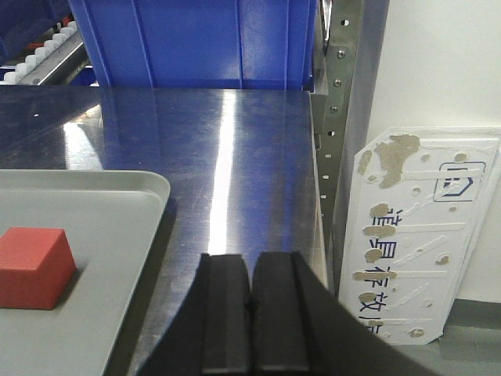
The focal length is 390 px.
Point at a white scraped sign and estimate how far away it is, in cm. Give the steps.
Location: (415, 235)
Endpoints: (347, 224), (476, 239)
Size in pixels = sqrt((476 - 347)^2 + (239 - 224)^2) = 130 px
Actual size ≈ 31.3 cm
Distance = focal length * actual size / size in pixels = 390 * 31.3 / 130 = 93.9 cm
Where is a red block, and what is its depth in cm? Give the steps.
Location: (31, 267)
Endpoints: (38, 228), (38, 309)
Size in pixels = 309 - 228 = 81 px
Actual size ≈ 4.9 cm
Distance = focal length * actual size / size in pixels = 390 * 4.9 / 81 = 23.6 cm
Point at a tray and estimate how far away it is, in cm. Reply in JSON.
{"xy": [94, 203], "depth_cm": 33.1}
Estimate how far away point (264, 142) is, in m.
0.434
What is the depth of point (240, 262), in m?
0.108
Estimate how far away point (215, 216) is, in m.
0.323
